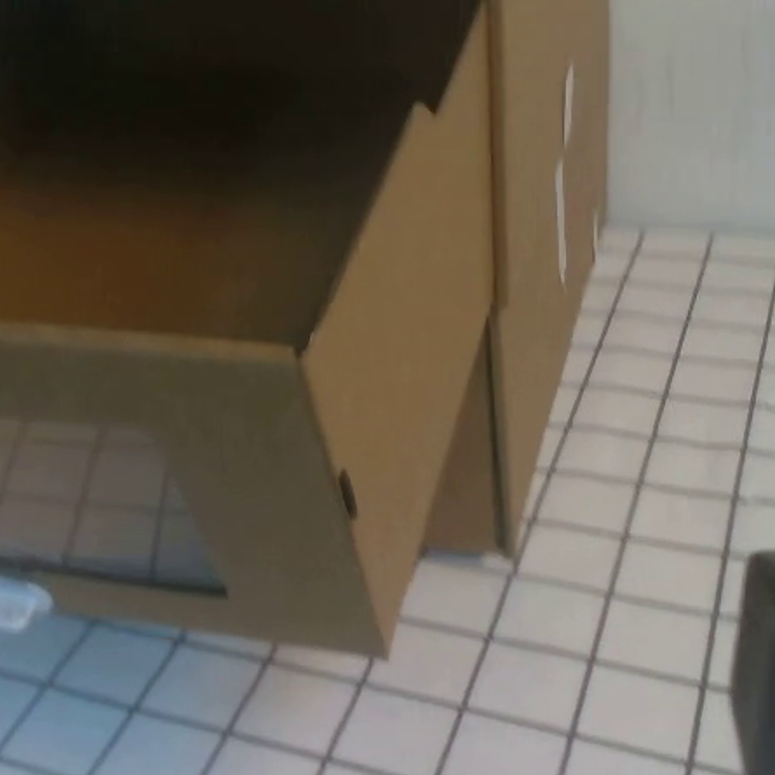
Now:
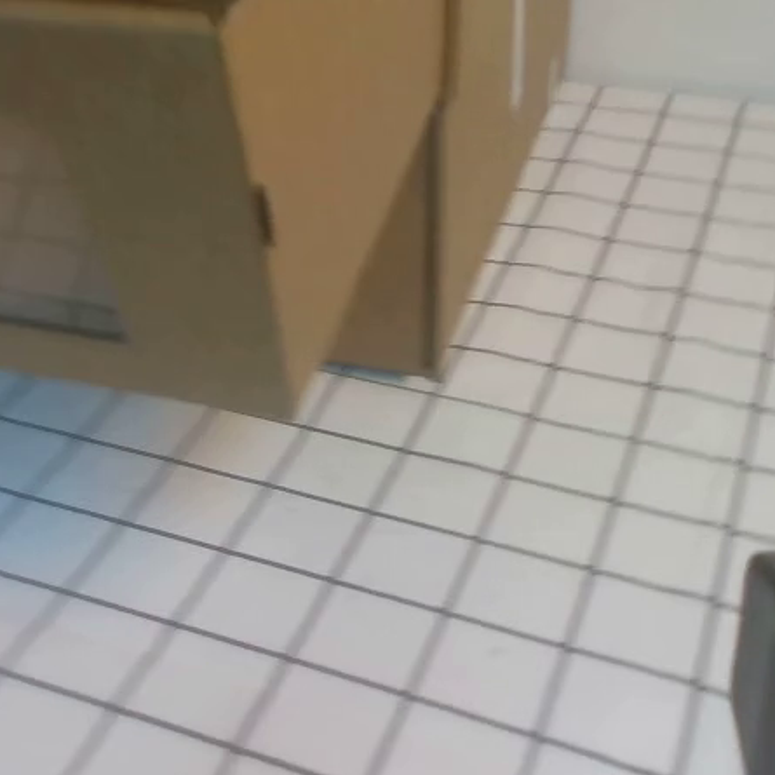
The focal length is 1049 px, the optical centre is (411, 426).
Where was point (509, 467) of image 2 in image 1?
[594, 652]
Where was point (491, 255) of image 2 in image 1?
[552, 419]
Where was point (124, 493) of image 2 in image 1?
[228, 701]
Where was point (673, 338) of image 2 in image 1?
[740, 500]
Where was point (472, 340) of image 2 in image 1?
[542, 511]
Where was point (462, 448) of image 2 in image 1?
[544, 630]
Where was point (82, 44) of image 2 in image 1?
[184, 378]
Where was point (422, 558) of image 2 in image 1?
[516, 752]
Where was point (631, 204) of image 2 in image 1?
[683, 356]
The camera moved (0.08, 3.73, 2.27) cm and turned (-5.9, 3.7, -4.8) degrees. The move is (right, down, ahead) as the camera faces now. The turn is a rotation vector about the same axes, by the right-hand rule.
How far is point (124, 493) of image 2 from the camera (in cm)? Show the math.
Same point in image 1: (228, 701)
Lens distortion: small
With the camera's turn undone = (228, 701) rotated by (5.9, -3.7, 4.8) degrees = (144, 572)
Parallax in y = 572 − 493 = 79 px
Pixels from centre = 572 − 426 = 146 px
Depth = (focal length × move down − pixels from centre × move ahead) / parallax = (1049 × 3.73 − 146 × 2.27) / 79 = (3912.77 − 331.42) / 79 = 3581.35 / 79 = 45.3 cm
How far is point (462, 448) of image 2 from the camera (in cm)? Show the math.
Same point in image 1: (544, 630)
Lens distortion: small
With the camera's turn undone = (544, 630) rotated by (5.9, -3.7, 4.8) degrees = (462, 526)
Parallax in y = 526 − 448 = 78 px
Pixels from centre = 526 − 426 = 100 px
Depth = (focal length × move down − pixels from centre × move ahead) / parallax = (1049 × 3.73 − 100 × 2.27) / 78 = (3912.77 − 227) / 78 = 3685.77 / 78 = 47.3 cm
